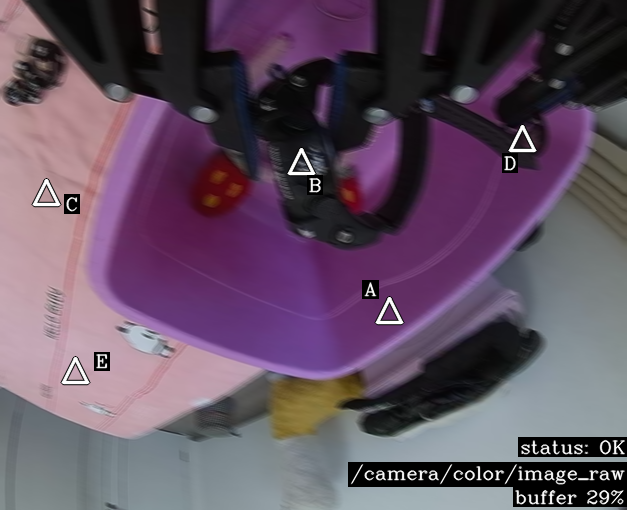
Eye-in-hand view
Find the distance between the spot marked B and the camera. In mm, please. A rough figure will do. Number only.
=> 75
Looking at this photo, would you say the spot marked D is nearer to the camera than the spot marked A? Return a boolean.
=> True
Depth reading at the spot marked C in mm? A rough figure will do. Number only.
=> 251
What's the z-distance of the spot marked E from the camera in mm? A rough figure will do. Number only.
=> 510
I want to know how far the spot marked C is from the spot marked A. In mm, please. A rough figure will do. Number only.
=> 447
